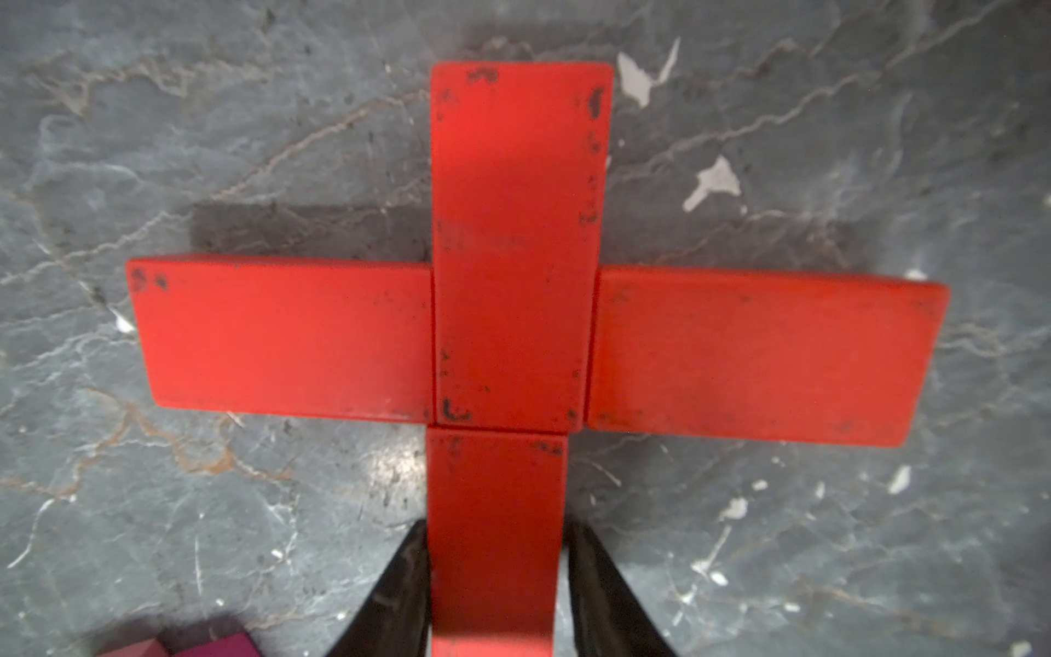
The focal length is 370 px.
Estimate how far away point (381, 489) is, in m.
0.099
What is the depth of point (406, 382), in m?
0.073
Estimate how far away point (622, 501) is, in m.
0.095
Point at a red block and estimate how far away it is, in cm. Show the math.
Location: (731, 354)
Endpoints: (594, 344), (927, 364)
Size in the image = √((927 - 594)² + (364 - 344)²) = 334 px
Actual size ≈ 6.0 cm
Distance = focal length · actual size / size in the image = 370 · 6.0 / 334 = 6.6 cm
